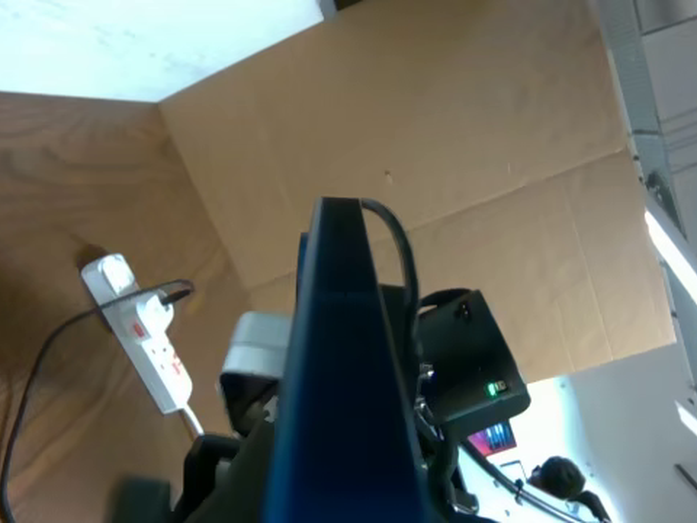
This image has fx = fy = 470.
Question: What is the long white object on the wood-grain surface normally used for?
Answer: Powering several electrical devices

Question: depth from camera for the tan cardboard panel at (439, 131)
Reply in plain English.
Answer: The camera is 34.0 inches from the tan cardboard panel at (439, 131).

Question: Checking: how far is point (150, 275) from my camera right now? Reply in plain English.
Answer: About 26.1 inches.

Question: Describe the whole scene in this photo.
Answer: A dark blue and black mechanical device with cables fills the lower middle of the view, in front of a large brown cardboard sheet. To the left, a white power strip with plugs in it is on a wood-grain surface. At the lower right, a dark-haired person is partly visible in a brightly lit room.

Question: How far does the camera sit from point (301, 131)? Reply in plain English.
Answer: The depth is 34.7 inches.

